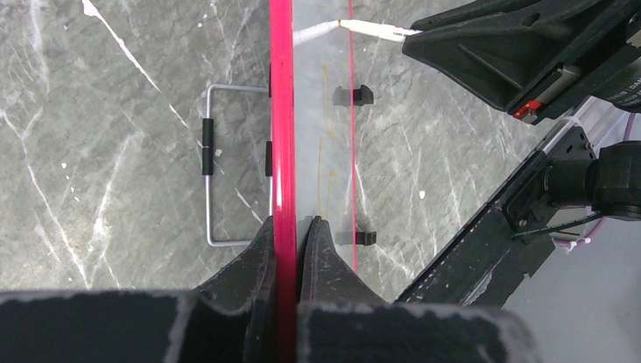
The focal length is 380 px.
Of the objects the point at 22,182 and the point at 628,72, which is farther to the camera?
the point at 22,182

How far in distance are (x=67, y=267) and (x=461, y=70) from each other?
0.342 m

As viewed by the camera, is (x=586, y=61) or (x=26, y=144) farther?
(x=26, y=144)

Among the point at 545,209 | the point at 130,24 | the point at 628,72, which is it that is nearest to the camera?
the point at 628,72

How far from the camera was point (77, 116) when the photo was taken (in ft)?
1.026

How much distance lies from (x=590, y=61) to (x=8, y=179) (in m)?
0.407

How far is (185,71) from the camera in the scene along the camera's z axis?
34.8 cm

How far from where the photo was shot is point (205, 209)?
1.161 ft

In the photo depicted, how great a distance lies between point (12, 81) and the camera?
0.295m

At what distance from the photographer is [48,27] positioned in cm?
30.5

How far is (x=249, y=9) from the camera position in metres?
0.374

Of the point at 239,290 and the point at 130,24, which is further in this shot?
the point at 130,24

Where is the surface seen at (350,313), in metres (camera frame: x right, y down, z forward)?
(0.003, 0.013, 0.036)

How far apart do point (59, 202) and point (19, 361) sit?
33.3 centimetres

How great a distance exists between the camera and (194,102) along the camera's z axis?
351 mm

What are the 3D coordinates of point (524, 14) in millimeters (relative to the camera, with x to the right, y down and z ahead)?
(111, -91, 205)

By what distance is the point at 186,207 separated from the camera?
0.347 metres

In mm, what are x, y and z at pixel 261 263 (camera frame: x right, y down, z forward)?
(-15, 21, 97)

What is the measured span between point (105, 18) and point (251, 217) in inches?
8.59

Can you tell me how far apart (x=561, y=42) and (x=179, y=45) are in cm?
30.1

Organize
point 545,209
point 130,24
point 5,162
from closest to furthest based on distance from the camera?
point 5,162
point 130,24
point 545,209

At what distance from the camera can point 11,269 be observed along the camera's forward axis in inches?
11.55

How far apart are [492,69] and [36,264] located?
1.214 ft
